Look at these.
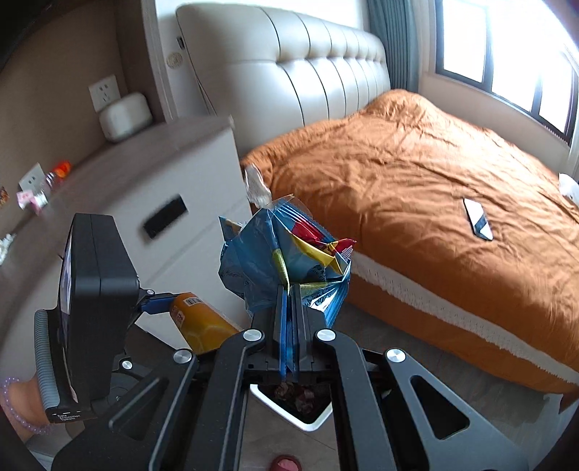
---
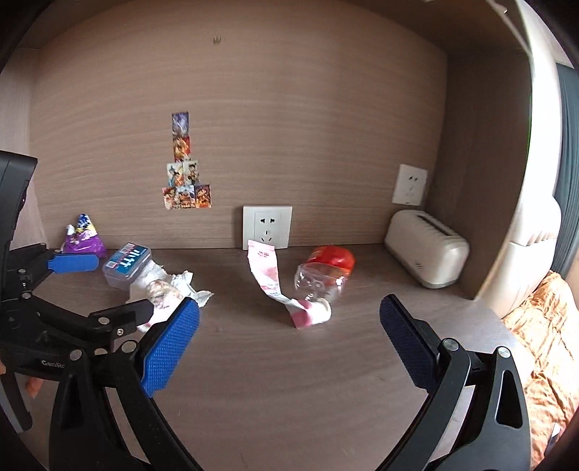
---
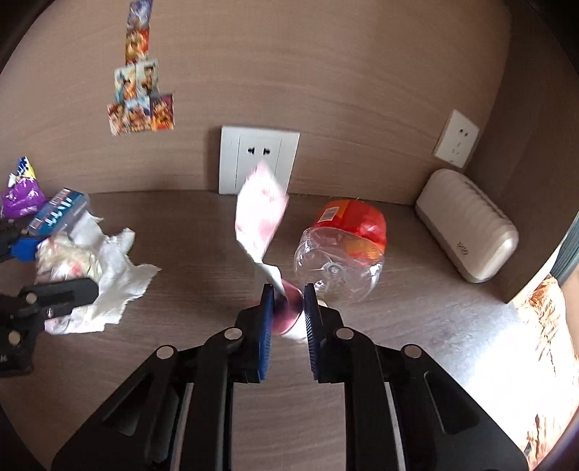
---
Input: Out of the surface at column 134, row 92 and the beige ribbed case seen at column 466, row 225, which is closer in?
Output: The surface at column 134, row 92 is closer to the camera.
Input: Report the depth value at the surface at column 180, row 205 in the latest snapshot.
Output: Roughly 23.2 cm from the viewpoint.
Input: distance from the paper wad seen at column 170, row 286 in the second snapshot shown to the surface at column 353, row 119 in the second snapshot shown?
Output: 38.0 cm or so.
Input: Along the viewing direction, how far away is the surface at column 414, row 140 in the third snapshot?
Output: Somewhere near 25.3 cm.
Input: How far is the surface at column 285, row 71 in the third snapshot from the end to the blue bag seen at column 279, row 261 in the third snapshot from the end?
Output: Approximately 76.8 cm.
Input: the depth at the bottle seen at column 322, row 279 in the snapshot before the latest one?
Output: Looks like 29.0 cm.
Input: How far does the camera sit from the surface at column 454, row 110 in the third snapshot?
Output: 21.7 cm or so.
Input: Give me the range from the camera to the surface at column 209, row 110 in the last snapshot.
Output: Approximately 19.4 cm.
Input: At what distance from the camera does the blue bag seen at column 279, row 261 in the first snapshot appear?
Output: Its depth is about 12.7 cm.
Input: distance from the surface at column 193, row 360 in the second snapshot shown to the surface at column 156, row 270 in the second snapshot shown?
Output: Around 16.7 cm.
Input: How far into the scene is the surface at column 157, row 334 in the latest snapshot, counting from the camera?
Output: It's roughly 12.9 cm from the lens.
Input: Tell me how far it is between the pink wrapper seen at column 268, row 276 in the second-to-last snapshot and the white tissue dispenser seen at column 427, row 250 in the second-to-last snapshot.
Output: Approximately 27.8 cm.
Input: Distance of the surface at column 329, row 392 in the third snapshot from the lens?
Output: 12.5 cm.
